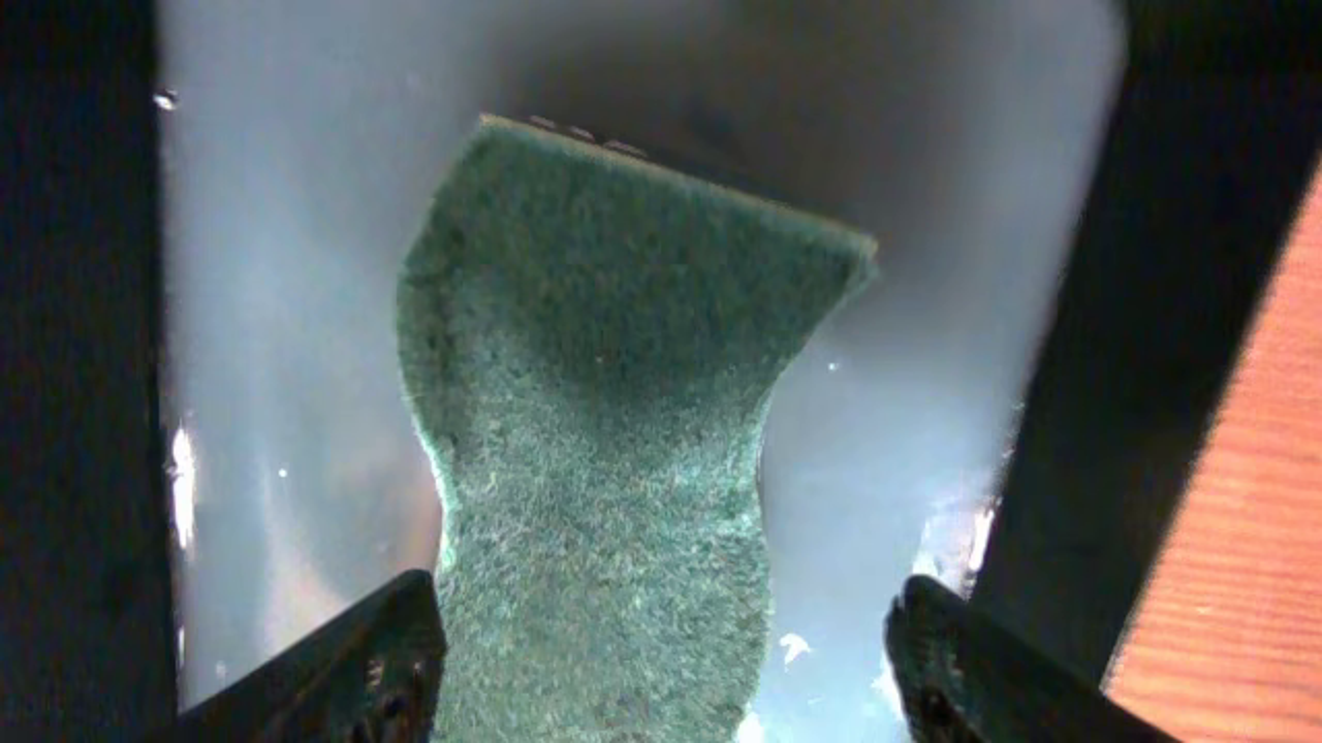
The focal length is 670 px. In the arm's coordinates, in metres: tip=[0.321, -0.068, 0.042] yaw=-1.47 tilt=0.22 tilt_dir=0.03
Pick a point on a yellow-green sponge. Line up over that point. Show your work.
Yellow-green sponge: at (622, 289)
Going straight down, the gripper lands at: (660, 492)
Error right in the image: about -0.008 m
Error up in the image: about 0.039 m
Image right, in the arm's axes = (cos(yaw), sin(yaw)) = (cos(-1.47), sin(-1.47)) = (0.101, -0.995)
Image up, in the arm's axes = (-sin(yaw), cos(yaw)) = (0.995, 0.101)
Move = error right * image right + error up * image up = -0.008 * (0.101, -0.995) + 0.039 * (0.995, 0.101) = (0.038, 0.012) m
New position = tip + move = (0.321, -0.068) + (0.038, 0.012) = (0.359, -0.056) m
Length of the move = sqrt(0.038^2 + 0.012^2) = 0.040 m
Lined up to begin with (within 0.02 m)? 0.040 >= 0.02, so no
